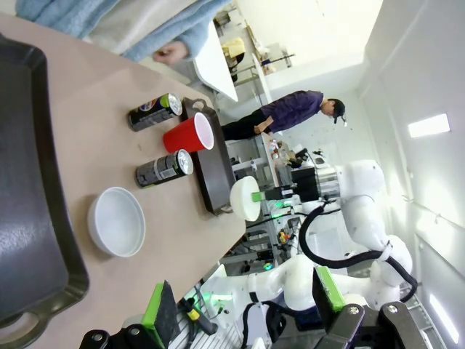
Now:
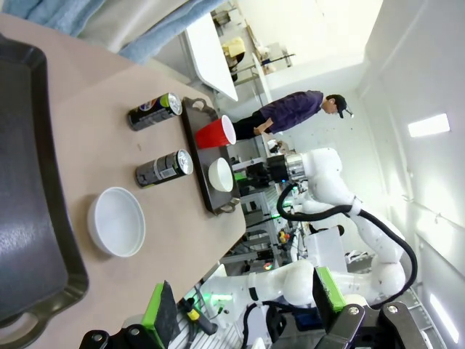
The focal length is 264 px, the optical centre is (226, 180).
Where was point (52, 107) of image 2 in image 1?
[53, 107]
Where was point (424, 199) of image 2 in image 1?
[424, 199]
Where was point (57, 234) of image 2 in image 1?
[58, 234]
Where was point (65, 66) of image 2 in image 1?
[65, 66]
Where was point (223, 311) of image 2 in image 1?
[223, 311]
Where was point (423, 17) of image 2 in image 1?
[423, 17]
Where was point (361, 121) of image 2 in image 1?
[361, 122]
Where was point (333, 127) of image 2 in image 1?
[332, 128]
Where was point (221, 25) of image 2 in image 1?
[221, 25]
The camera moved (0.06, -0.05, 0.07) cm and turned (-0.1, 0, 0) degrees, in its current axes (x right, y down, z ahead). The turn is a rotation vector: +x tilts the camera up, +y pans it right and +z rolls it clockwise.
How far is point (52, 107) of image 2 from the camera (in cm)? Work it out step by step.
Same point in image 1: (53, 107)
Lens distortion: too large to triangulate
Depth by eye ≈ 38.2 cm
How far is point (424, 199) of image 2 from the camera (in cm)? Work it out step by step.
Same point in image 1: (424, 199)
Lens distortion: too large to triangulate
Depth by eye ≈ 334.9 cm
